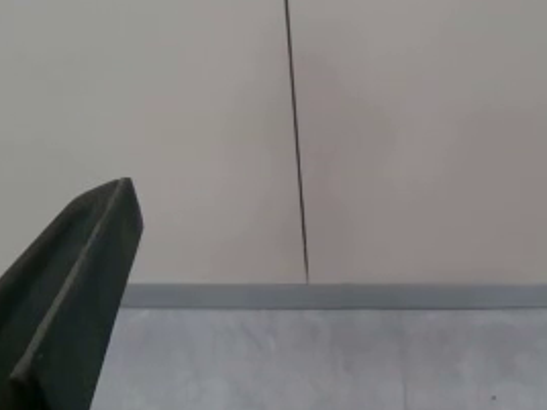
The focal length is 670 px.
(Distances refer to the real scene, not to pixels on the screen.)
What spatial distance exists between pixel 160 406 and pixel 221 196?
0.304 metres

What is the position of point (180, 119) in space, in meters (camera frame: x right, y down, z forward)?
(-0.092, -0.087, 0.682)

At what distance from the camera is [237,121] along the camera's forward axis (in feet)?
2.227

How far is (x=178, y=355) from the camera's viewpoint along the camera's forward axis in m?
0.910

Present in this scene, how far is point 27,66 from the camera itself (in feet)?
2.137

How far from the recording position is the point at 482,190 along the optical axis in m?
0.720

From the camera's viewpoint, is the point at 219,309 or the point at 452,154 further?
the point at 219,309

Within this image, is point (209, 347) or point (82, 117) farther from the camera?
point (209, 347)

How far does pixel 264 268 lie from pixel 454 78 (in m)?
0.342

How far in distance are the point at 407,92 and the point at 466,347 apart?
40.6 centimetres

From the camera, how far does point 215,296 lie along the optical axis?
941 mm

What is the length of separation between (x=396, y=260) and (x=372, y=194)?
116 millimetres

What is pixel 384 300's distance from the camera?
36.30 inches

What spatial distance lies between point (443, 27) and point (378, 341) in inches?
18.31

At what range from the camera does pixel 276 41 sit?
2.017ft

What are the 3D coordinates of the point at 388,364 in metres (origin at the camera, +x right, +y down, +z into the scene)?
(0.156, 0.214, 0.869)

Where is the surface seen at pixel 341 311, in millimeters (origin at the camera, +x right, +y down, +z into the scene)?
(99, 151, 932)

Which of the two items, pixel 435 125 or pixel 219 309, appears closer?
pixel 435 125

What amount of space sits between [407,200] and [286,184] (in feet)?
0.452

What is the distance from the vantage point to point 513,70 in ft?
2.013

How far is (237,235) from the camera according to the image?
79.3 centimetres
